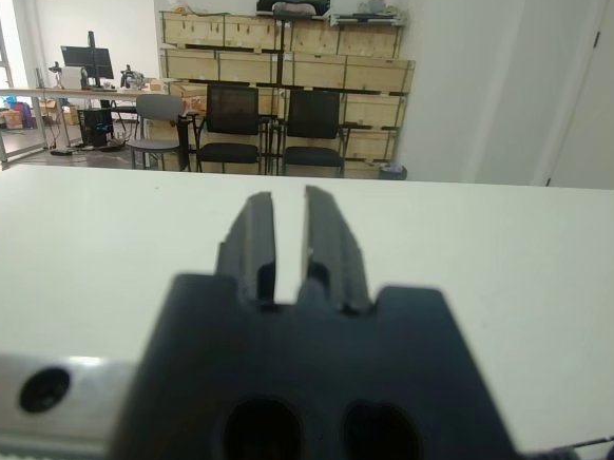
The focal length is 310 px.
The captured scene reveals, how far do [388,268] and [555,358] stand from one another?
0.495ft

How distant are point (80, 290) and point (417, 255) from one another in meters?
0.355

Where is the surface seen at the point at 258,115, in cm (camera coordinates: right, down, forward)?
(-37.5, -89.5, 239.1)

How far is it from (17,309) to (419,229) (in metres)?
0.457

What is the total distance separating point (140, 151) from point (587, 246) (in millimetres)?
2220

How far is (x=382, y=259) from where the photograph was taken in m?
0.363

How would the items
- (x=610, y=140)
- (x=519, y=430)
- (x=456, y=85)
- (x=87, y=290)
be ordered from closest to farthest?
(x=519, y=430) → (x=87, y=290) → (x=610, y=140) → (x=456, y=85)

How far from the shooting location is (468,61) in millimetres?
2405

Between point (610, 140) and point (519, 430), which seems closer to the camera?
point (519, 430)

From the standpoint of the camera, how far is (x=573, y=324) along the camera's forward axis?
0.287 m

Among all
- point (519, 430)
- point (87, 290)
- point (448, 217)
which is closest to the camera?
point (519, 430)

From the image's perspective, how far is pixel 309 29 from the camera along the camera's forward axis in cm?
254.8

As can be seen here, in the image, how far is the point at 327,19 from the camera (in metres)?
2.537

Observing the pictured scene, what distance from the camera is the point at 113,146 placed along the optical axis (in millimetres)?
3109

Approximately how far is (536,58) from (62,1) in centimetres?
439.7

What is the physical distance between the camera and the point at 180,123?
208.9 centimetres

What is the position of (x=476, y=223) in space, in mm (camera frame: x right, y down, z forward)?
(255, -11, 488)

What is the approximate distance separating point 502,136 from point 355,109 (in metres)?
1.144

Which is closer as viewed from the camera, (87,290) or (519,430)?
(519,430)

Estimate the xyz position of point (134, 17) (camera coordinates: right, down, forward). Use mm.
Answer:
(-1806, -2233, 3090)

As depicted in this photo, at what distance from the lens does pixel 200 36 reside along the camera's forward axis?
2527 millimetres

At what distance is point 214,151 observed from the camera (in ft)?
7.227

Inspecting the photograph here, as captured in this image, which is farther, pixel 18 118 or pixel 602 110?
pixel 18 118
